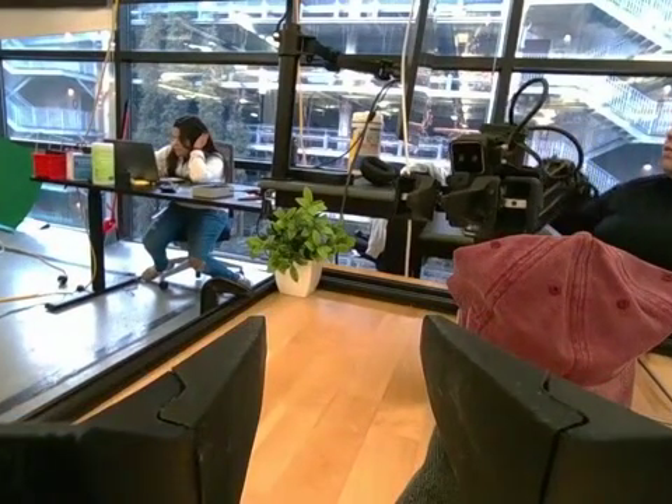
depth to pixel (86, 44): 148.4 in
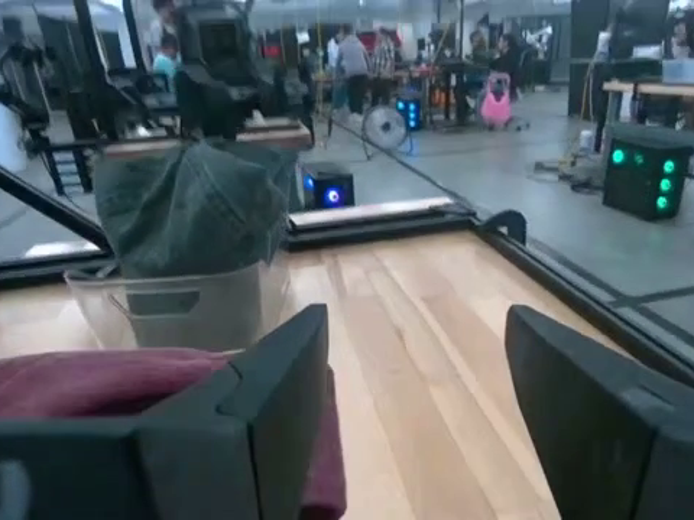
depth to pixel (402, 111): 192.6 in
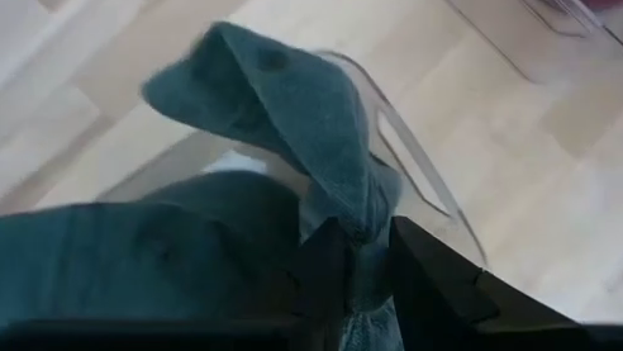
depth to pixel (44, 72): 11.9 in
